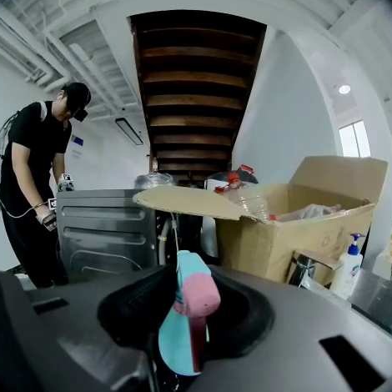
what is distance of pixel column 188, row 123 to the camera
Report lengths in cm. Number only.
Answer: 146.8
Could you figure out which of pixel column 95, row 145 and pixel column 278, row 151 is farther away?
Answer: pixel column 95, row 145
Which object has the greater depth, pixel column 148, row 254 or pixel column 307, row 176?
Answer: pixel column 307, row 176
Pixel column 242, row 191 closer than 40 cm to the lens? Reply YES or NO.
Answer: NO
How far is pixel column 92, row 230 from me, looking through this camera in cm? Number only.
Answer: 40.8
